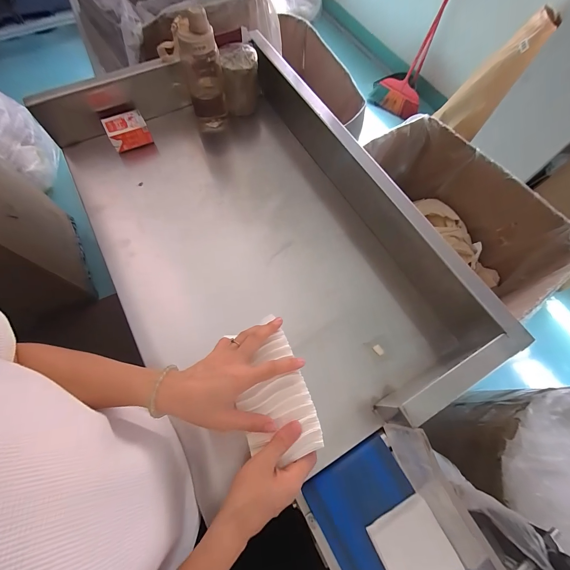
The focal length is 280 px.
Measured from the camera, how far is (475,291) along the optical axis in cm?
45.1

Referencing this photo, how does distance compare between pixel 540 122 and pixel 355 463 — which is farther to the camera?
pixel 540 122

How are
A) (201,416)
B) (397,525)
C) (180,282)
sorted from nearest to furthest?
1. (201,416)
2. (397,525)
3. (180,282)

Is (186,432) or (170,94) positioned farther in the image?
(170,94)

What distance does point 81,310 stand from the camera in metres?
1.32

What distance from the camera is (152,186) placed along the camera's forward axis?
635mm

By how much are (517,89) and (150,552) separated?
5.992 feet

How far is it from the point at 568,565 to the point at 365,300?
38.8 centimetres

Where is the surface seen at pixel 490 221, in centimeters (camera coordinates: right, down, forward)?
(64.2, -20.0, 87.3)

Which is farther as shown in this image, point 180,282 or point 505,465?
point 505,465

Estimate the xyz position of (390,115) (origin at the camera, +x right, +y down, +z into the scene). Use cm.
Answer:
(76.6, -122.6, 201.9)

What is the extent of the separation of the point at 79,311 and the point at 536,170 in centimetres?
228.3

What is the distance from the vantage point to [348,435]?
0.44 m

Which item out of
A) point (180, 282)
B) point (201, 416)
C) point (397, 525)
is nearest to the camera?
point (201, 416)

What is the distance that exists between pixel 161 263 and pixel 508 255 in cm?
99.1

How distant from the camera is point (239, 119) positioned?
0.72 metres

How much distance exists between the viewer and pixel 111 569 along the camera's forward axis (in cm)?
21.3

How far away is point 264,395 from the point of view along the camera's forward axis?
373 mm

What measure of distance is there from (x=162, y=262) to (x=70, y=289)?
95.8 cm

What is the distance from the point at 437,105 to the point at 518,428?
1961 mm

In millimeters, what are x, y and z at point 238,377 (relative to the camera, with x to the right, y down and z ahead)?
(-56, 110, 334)

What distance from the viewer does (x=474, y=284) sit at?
452 mm

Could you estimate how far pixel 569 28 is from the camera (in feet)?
3.32
